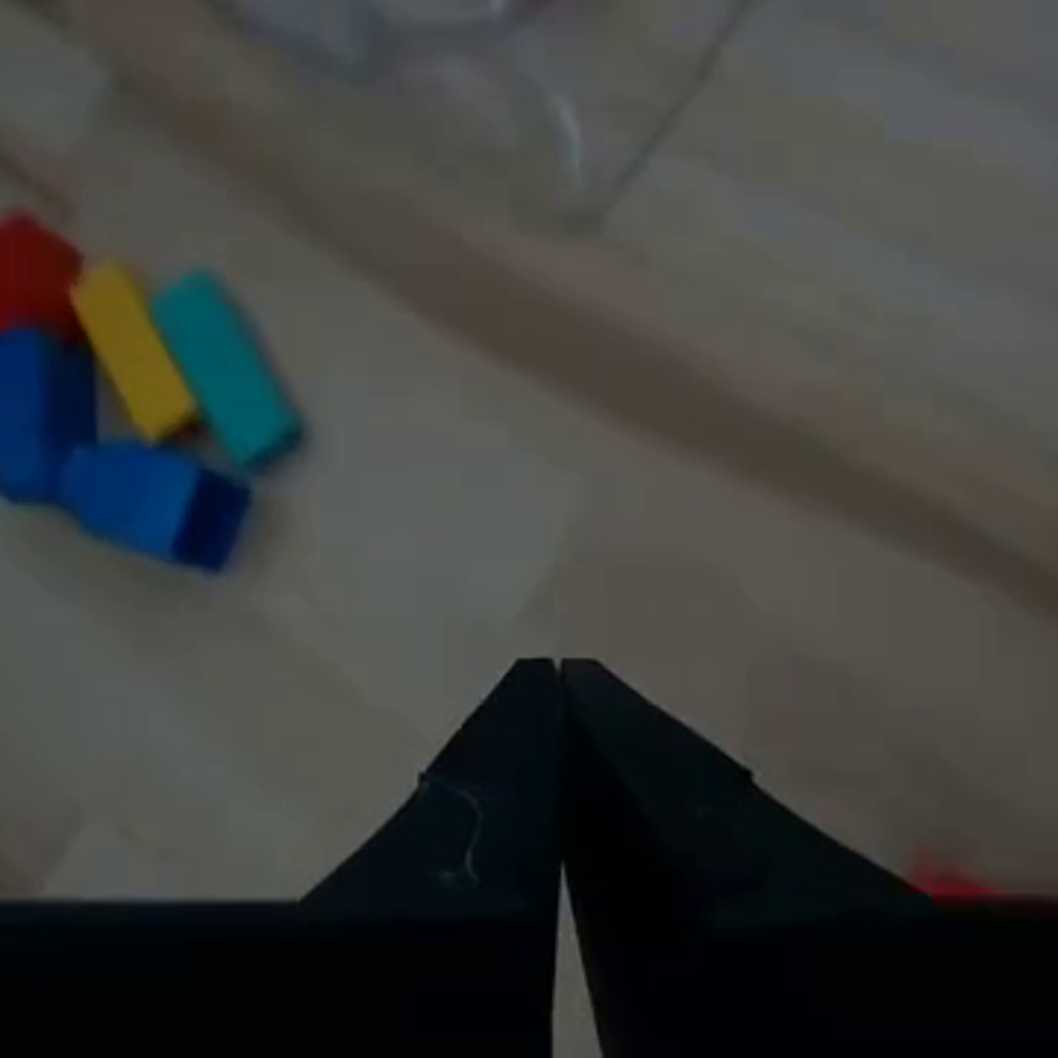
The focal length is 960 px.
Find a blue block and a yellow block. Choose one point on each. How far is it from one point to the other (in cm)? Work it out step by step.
Blue block: at (248, 409), depth ≈ 31.7 cm
Yellow block: at (130, 351), depth ≈ 33.4 cm
Gap in the image plane ≈ 5.1 cm
Depth gap = 33.4 - 31.7 = 1.7 cm
Straight-line distance = sqrt(gap in the image plane^2 + depth gap^2) = sqrt(5.1^2 + 1.7^2) = 5.4 cm
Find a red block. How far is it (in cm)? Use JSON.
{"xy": [22, 265], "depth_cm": 33.8}
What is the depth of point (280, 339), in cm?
33.5
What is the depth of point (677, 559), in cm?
27.9
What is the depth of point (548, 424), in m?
0.30
